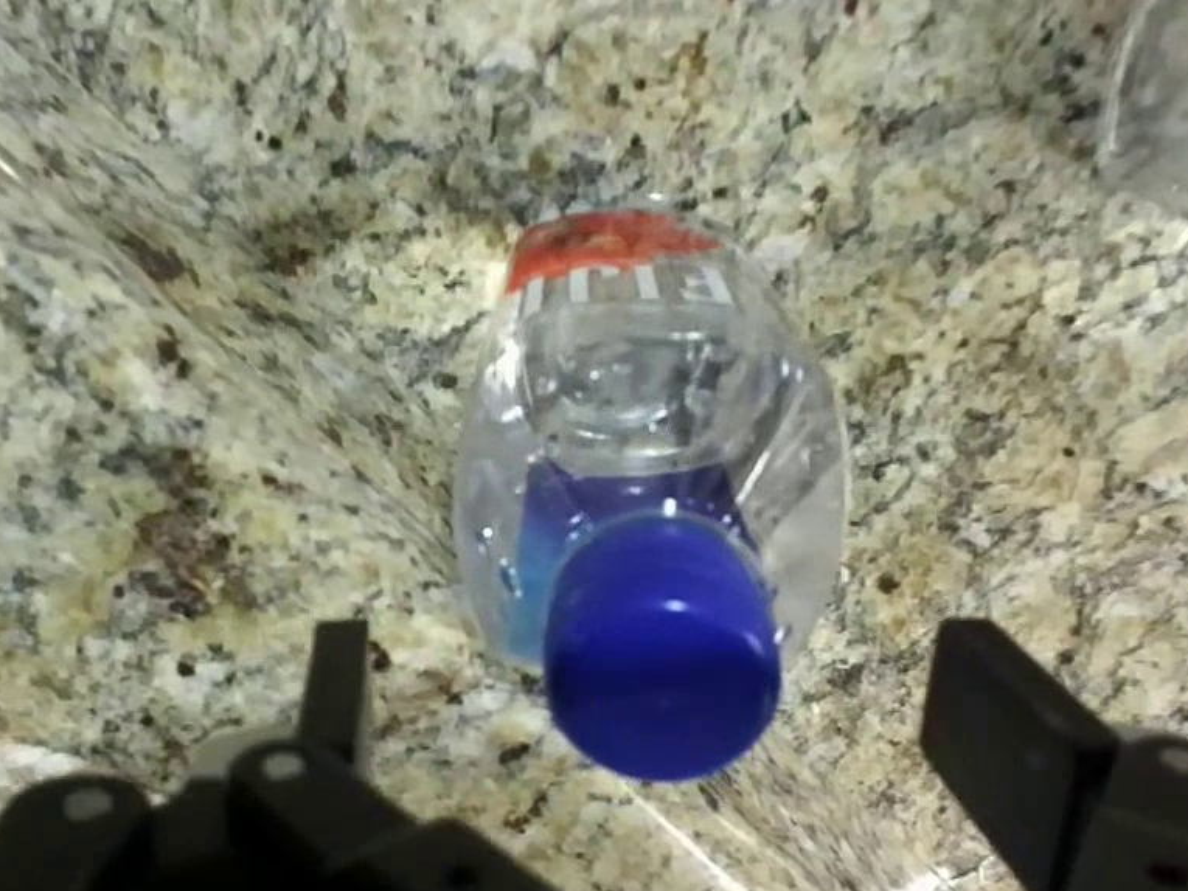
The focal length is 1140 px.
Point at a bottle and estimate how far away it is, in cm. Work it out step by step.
Location: (642, 405)
Edges: (461, 442), (840, 547)
Apparent span = √((840 − 461)² + (547 − 442)²) = 393 px
Real span ≈ 6.8 cm
Distance = focal length × real span ÷ apparent span = 1140 × 6.8 ÷ 393 = 19.7 cm
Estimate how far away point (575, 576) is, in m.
0.154
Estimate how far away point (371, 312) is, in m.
0.310
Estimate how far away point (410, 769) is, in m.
0.231
